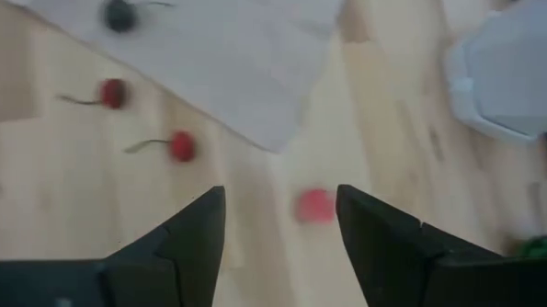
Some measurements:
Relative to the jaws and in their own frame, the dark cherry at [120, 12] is 113 millimetres to the left, 71 millimetres up and 153 millimetres forward.
